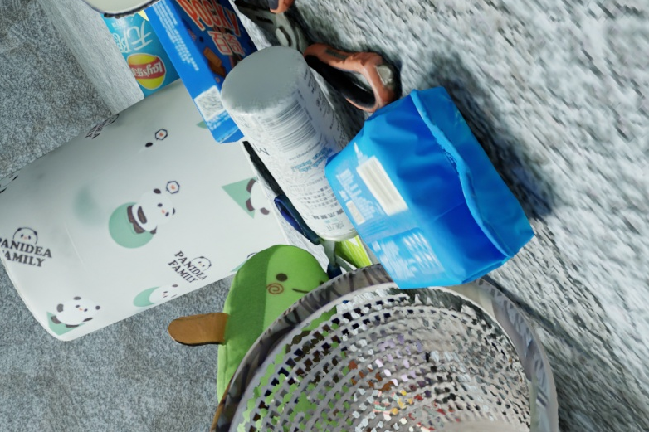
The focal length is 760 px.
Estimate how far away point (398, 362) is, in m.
0.686
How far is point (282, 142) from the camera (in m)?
0.483
